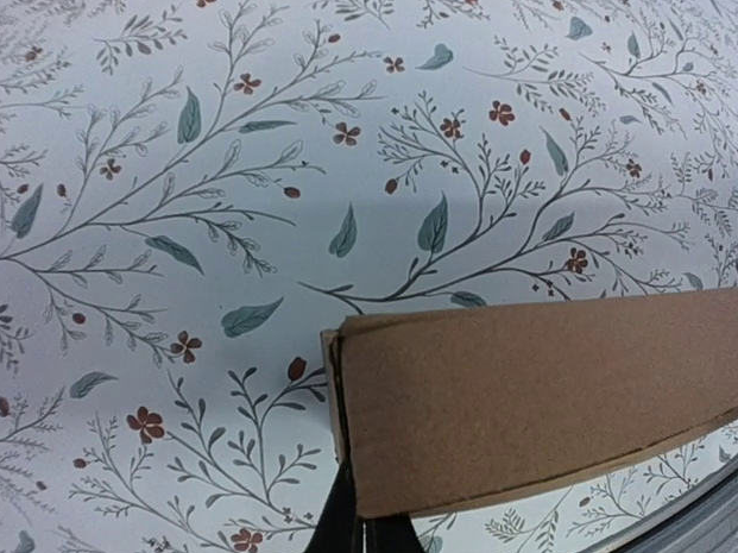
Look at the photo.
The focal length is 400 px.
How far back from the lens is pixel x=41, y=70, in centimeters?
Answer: 17.8cm.
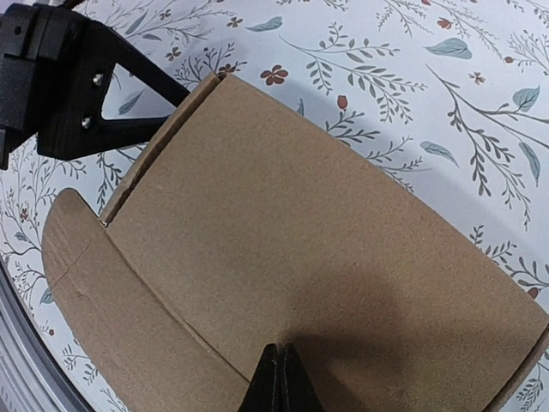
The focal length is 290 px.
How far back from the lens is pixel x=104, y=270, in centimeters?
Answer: 11.3cm.
